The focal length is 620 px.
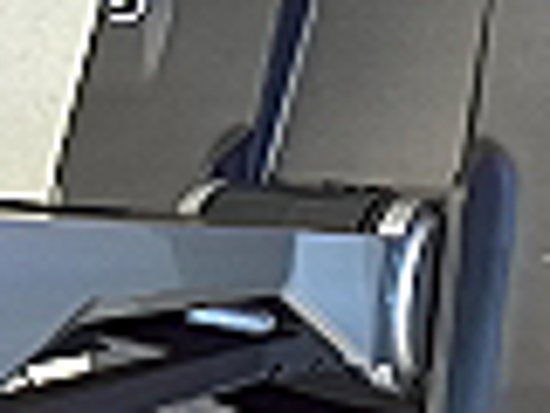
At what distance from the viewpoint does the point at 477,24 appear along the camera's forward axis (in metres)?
0.482

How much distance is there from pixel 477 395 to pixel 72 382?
0.825 ft

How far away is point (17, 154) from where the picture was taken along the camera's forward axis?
111.3cm

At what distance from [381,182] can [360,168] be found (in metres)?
0.024

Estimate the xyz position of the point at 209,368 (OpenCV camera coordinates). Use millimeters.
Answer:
(-26, 68, 275)

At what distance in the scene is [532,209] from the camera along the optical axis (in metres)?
0.392

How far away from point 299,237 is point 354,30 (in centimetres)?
30.8

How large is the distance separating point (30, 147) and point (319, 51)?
2.262ft

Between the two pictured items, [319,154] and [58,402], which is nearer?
[58,402]

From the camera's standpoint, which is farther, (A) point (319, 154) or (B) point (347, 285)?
(A) point (319, 154)

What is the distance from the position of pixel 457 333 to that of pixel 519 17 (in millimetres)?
231

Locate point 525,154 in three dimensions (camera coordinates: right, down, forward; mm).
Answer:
(171, -35, 402)

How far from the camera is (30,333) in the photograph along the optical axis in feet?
0.646

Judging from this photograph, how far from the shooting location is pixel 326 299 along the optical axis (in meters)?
0.317

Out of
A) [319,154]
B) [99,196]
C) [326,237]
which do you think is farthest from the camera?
[99,196]

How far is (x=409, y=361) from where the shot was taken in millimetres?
355

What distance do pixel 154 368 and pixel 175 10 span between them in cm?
44.2

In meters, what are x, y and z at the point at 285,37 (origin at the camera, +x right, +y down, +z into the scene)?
(0.010, -0.152, 0.557)

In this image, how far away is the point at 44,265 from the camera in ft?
0.658

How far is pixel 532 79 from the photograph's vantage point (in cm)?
41.0

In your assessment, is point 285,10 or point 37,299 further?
point 285,10

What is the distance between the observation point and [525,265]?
0.386 m

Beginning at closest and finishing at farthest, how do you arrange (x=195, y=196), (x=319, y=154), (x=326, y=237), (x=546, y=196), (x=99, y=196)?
(x=326, y=237) < (x=546, y=196) < (x=195, y=196) < (x=319, y=154) < (x=99, y=196)
